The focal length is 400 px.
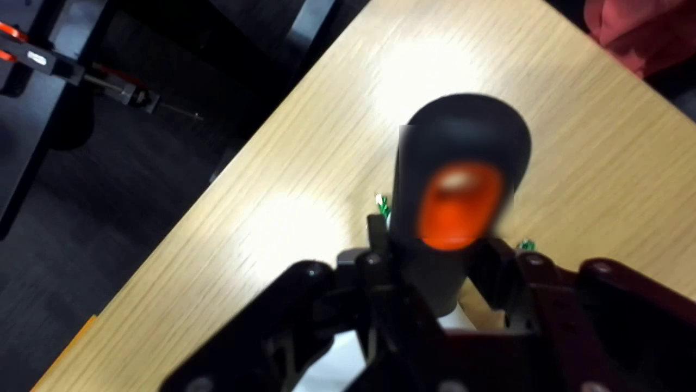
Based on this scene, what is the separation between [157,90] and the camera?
1.159 metres

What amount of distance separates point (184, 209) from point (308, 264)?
1128mm

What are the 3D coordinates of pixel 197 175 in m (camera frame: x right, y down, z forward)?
(-0.442, -0.061, 1.144)

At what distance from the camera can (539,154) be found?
33.0 cm

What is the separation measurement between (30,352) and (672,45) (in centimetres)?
170.2

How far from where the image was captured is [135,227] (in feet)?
3.831

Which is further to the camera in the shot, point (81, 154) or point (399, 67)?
point (81, 154)

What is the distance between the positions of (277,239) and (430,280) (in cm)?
23.6

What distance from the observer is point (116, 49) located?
1.177 m

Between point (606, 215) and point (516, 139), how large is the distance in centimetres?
27.7

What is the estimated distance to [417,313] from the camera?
0.094 m

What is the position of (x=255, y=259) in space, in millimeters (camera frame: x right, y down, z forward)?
(-86, 56, 361)

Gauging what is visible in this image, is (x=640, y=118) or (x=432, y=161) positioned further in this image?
(x=640, y=118)

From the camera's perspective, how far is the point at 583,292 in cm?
11.6

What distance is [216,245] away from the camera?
1.196 feet

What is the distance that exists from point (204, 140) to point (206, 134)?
20 mm

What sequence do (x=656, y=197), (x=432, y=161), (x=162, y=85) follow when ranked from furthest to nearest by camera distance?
(x=162, y=85) → (x=656, y=197) → (x=432, y=161)

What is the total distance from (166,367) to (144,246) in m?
0.902

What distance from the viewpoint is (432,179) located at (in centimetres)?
10.8

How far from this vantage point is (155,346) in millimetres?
373

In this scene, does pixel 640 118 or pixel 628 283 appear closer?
pixel 628 283

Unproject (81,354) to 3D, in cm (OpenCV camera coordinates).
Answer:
(-25.7, 15.1, 38.1)

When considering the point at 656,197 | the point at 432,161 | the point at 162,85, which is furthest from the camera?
the point at 162,85
